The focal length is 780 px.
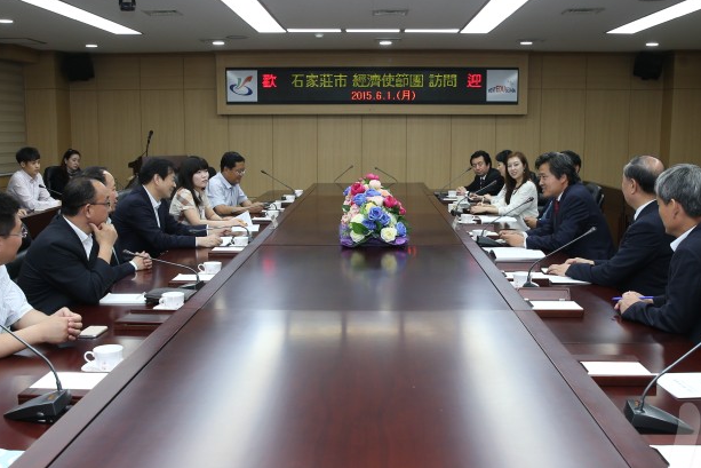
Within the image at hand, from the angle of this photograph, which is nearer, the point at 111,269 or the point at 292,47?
the point at 111,269

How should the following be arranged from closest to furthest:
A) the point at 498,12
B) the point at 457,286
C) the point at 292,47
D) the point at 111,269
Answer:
the point at 457,286
the point at 111,269
the point at 498,12
the point at 292,47

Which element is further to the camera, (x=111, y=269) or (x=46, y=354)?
(x=111, y=269)

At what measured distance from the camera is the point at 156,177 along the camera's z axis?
4.69 m

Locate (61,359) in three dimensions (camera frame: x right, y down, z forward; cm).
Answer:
(-81, 35, 217)

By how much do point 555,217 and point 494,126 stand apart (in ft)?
17.3

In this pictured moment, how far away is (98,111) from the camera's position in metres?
9.81

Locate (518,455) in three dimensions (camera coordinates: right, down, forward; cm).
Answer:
(28, 37, 129)

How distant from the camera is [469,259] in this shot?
3297 millimetres

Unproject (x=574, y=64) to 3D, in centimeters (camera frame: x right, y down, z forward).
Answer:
(276, -208, 969)

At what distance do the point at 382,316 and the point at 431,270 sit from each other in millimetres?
797

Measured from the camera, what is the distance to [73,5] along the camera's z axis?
6.02 metres

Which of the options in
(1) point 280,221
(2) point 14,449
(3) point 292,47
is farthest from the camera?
(3) point 292,47

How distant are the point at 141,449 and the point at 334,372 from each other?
1.71 feet

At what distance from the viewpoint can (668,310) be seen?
2504 mm

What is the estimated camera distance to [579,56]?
9.68 meters

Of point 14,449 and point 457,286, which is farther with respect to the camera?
point 457,286

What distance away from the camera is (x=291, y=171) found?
390 inches

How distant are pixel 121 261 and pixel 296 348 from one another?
236cm

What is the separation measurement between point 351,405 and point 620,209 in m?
6.67

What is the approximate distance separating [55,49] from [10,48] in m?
0.54

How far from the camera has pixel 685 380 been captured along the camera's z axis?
2.01 meters

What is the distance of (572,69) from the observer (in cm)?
970
